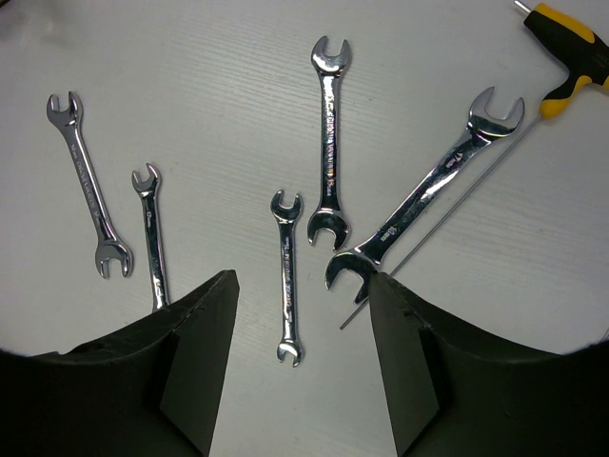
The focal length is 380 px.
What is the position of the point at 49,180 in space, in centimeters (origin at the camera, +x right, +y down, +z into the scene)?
(-22.8, -4.2, 33.5)

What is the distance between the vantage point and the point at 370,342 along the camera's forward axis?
27.6cm

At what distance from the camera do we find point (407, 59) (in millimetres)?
263

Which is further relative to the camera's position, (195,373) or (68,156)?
(68,156)

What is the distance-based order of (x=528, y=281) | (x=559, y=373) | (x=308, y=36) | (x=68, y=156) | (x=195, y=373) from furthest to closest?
(x=68, y=156)
(x=308, y=36)
(x=528, y=281)
(x=195, y=373)
(x=559, y=373)

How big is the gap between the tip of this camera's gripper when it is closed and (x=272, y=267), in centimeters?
14.4

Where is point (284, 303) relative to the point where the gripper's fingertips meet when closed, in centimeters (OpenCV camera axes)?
(-1.2, 3.8, 14.0)

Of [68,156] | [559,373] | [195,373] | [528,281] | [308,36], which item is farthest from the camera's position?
[68,156]

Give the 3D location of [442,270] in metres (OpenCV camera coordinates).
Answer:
(0.100, 0.031, 0.263)

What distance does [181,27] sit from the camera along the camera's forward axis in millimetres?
301

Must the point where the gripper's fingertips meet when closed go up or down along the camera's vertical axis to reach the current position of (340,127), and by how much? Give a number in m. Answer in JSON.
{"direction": "up", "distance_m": 0.094}

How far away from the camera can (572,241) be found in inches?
9.60

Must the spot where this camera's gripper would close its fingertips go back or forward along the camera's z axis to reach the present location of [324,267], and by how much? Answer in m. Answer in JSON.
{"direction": "forward", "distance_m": 0.133}

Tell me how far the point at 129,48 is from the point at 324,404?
330 mm

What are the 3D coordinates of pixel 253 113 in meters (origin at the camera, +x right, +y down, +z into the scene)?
(-0.037, -0.088, 0.290)

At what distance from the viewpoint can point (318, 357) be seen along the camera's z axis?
0.29 metres

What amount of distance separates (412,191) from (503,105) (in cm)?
8.2

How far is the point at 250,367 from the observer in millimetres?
298

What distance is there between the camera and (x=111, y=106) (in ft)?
1.04

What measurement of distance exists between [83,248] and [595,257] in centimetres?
39.5

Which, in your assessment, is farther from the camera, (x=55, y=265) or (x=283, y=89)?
(x=55, y=265)

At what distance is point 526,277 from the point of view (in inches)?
9.88

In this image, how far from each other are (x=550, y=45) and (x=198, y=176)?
261 millimetres

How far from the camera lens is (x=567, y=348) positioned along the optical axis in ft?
0.81

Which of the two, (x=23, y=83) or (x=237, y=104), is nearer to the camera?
(x=237, y=104)

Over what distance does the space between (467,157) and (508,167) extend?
2.7 cm

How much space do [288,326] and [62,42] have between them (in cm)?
31.5
